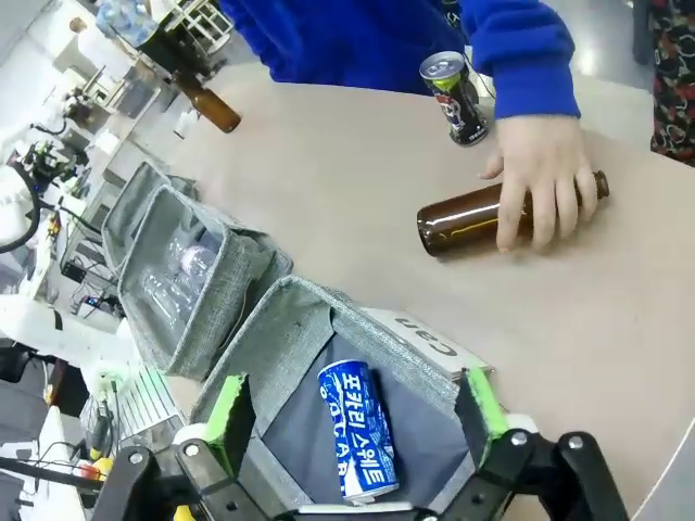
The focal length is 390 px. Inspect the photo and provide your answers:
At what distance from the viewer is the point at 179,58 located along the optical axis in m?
3.561

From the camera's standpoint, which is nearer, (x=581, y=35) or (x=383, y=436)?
(x=383, y=436)

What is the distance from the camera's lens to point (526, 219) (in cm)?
34.2

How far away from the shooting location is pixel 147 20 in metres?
3.105

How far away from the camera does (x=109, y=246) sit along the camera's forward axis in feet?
2.667

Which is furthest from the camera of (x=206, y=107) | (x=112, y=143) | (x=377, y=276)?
(x=112, y=143)

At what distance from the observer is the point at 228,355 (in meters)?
0.394

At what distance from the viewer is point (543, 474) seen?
89mm

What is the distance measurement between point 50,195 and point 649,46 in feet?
10.439

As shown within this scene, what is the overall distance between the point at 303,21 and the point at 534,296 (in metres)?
0.624

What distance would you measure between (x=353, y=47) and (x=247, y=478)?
2.350 feet

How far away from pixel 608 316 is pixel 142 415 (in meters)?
0.947

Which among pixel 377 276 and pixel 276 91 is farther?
pixel 276 91

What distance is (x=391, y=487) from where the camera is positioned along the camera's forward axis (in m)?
0.309

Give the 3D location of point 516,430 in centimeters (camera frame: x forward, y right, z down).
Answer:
(9.9, 4.9, 4.6)

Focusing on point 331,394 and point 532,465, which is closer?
point 532,465

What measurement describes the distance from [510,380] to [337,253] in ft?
0.878

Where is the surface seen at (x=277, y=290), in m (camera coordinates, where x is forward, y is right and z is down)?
(0.401, -0.073, 0.019)

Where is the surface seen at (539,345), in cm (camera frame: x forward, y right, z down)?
(31.4, 17.0, 6.6)

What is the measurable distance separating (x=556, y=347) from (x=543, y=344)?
0.013 m

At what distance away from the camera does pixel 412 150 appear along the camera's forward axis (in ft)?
1.643

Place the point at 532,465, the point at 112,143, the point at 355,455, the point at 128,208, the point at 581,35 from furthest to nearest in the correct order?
1. the point at 112,143
2. the point at 581,35
3. the point at 128,208
4. the point at 355,455
5. the point at 532,465

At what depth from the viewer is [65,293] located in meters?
2.069
